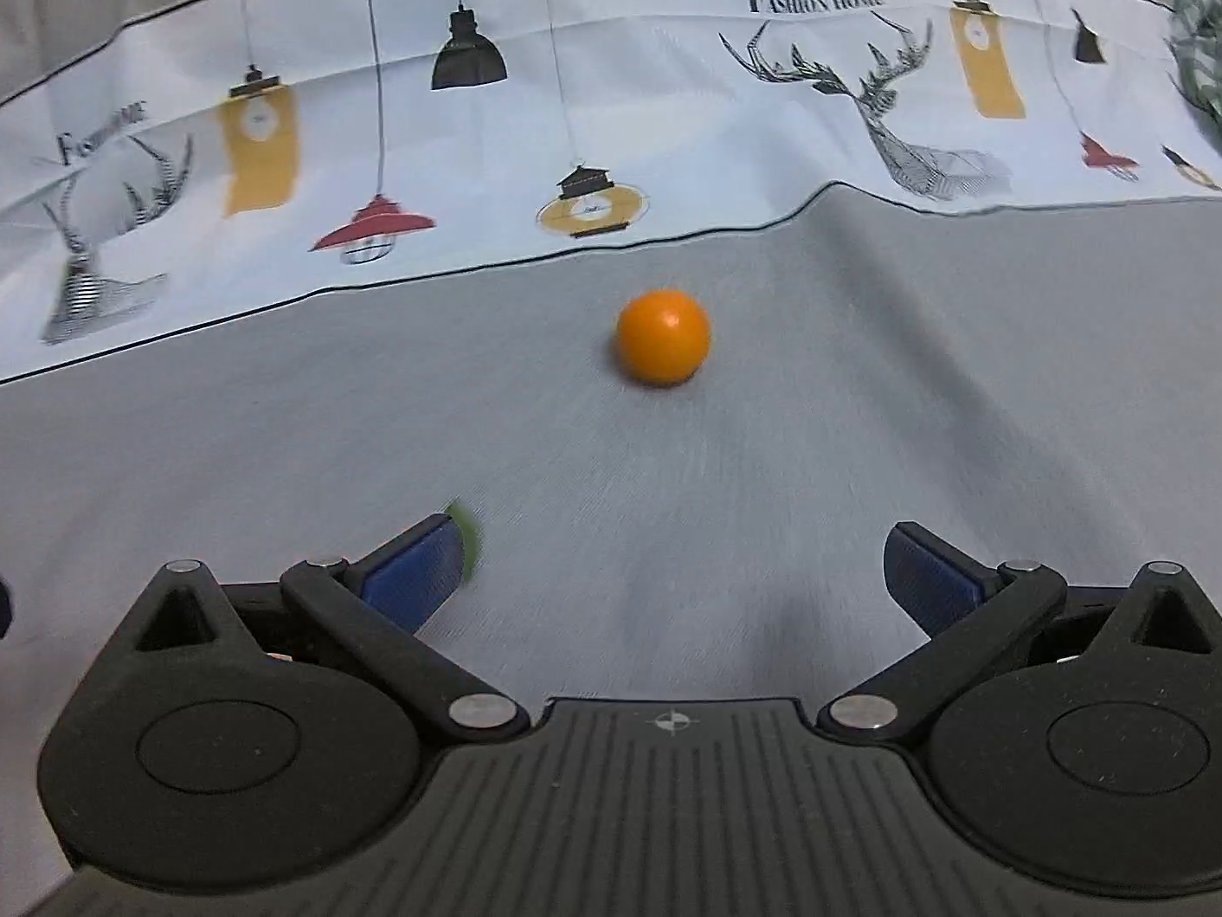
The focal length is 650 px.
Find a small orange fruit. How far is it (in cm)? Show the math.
Location: (664, 328)
Opposite edges: (662, 289), (662, 384)
Size in the image = 384 - 289 = 95 px
Physical size ≈ 3.9 cm
Distance = focal length · physical size / size in the image = 650 · 3.9 / 95 = 26.7 cm
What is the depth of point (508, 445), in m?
0.243
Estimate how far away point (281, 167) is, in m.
0.399
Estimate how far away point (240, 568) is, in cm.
19.1
